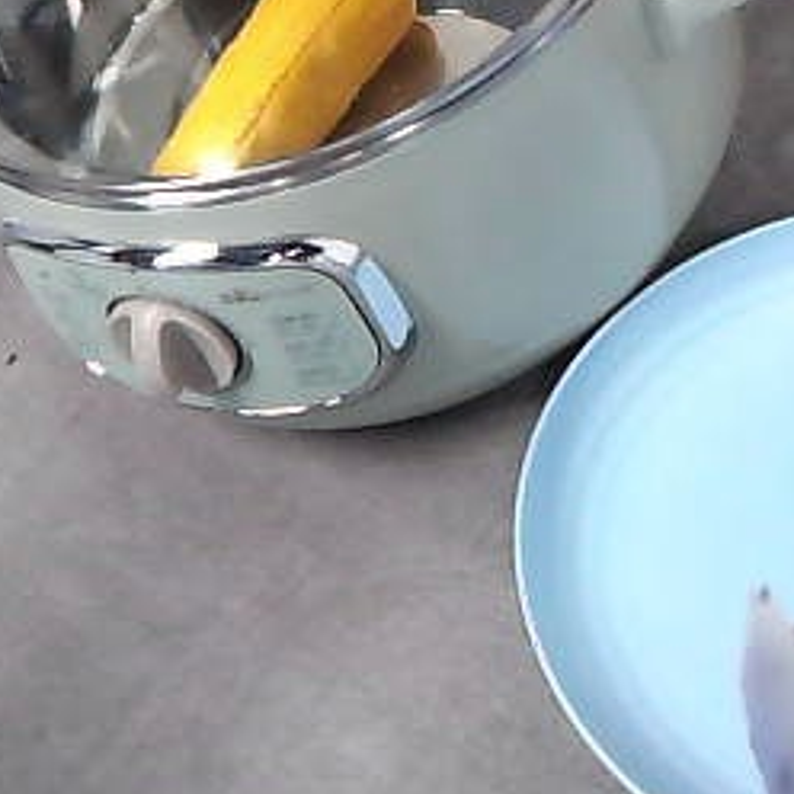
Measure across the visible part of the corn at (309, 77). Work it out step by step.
True span ≈ 4.1 cm
Endpoints: (242, 31), (347, 104)
Span in the image = √((347 − 242)² + (104 − 31)²) = 128 px
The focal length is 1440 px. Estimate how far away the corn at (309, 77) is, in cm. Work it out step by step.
Depth = focal length × true span ÷ span in the image = 1440 × 4.1 ÷ 128 = 46.1 cm
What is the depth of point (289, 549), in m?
0.456
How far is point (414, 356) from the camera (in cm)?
41.0
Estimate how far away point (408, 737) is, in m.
0.411
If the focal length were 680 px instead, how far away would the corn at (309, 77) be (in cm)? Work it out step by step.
Depth = focal length × true span ÷ span in the image = 680 × 4.1 ÷ 128 = 21.8 cm
